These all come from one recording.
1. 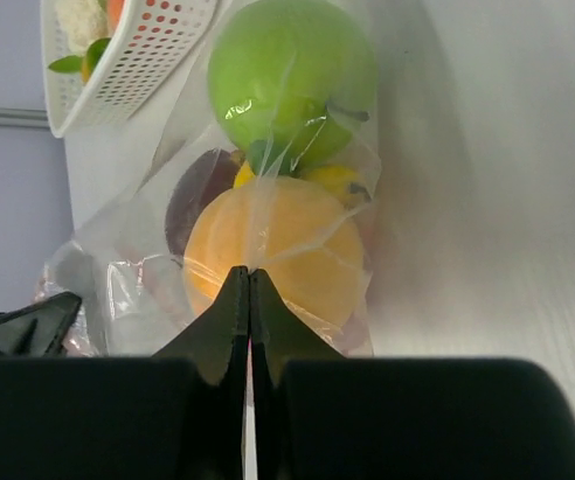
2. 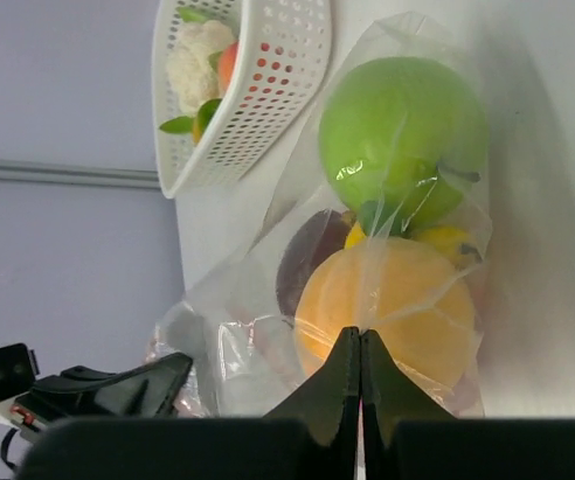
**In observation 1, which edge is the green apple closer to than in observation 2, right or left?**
left

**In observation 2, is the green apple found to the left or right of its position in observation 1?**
right

